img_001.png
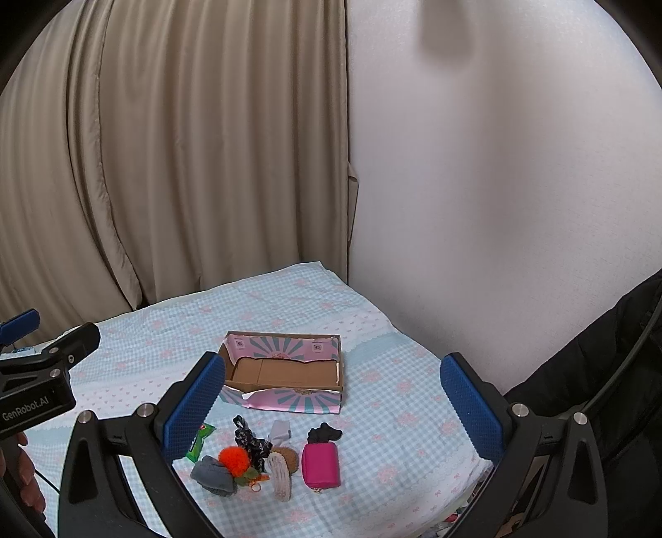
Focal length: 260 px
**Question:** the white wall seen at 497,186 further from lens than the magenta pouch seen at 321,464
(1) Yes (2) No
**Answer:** (1)

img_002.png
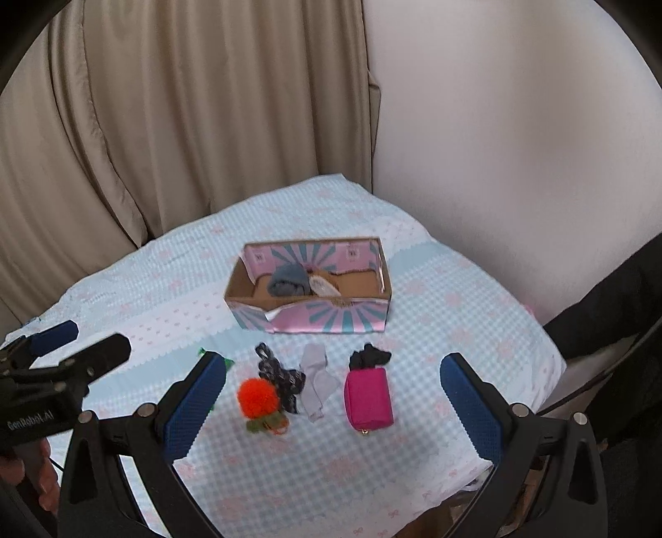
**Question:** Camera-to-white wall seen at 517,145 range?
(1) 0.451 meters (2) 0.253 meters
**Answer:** (1)

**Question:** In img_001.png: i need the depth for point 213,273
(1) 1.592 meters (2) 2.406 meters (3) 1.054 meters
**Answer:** (3)

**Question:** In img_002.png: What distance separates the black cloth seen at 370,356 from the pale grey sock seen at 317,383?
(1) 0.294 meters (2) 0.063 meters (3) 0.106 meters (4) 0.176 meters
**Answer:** (3)

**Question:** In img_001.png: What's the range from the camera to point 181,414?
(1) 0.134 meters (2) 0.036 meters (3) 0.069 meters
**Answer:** (3)

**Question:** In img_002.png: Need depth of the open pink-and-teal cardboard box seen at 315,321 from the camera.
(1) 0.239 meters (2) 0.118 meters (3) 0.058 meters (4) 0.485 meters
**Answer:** (4)

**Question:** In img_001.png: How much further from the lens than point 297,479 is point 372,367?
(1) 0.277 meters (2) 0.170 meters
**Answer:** (1)

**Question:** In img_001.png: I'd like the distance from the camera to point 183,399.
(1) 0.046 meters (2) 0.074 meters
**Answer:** (2)

